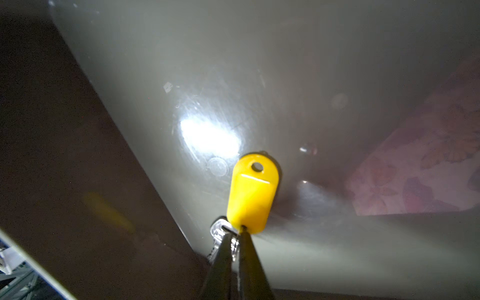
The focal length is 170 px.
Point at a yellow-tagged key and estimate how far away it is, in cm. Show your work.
Location: (255, 172)
Opposite edges: (230, 187), (273, 199)
Size in the image = sqrt((273 - 230)^2 + (199 - 187)^2) = 45 px
Physical size: about 2.2 cm
Distance = focal length * physical size / size in the image = 170 * 2.2 / 45 = 8.3 cm
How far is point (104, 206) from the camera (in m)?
0.080
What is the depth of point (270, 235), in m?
0.098
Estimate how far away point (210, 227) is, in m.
0.109
